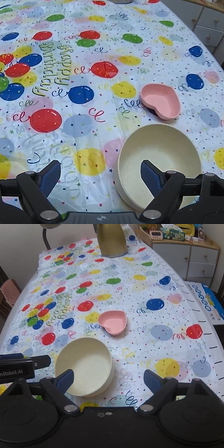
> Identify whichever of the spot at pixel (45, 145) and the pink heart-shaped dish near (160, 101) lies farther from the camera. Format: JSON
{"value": "pink heart-shaped dish near (160, 101)"}
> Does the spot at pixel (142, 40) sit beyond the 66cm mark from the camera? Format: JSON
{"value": false}
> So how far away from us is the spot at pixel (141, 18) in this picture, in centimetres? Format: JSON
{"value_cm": 47.4}
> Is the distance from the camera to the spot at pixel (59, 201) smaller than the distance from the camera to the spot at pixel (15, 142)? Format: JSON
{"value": true}
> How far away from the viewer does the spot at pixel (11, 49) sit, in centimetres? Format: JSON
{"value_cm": 33.9}
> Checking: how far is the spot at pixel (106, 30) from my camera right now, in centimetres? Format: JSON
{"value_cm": 41.3}
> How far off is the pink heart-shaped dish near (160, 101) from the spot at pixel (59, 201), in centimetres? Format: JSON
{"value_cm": 23.4}
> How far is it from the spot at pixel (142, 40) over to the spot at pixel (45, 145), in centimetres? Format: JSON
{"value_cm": 33.5}
